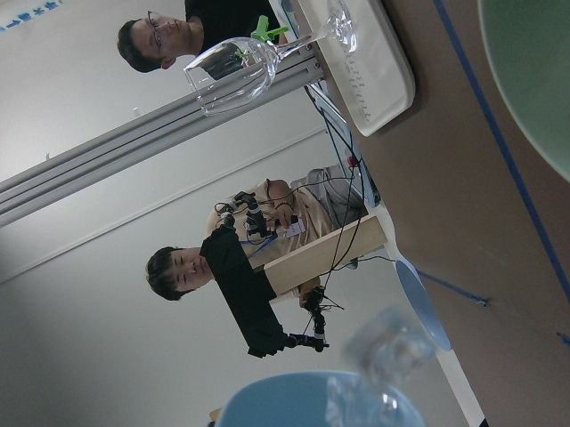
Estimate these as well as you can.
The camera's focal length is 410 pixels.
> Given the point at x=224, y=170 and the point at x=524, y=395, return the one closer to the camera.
point at x=524, y=395
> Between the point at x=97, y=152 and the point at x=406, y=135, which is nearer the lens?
point at x=406, y=135
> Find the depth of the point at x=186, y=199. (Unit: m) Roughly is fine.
2.6
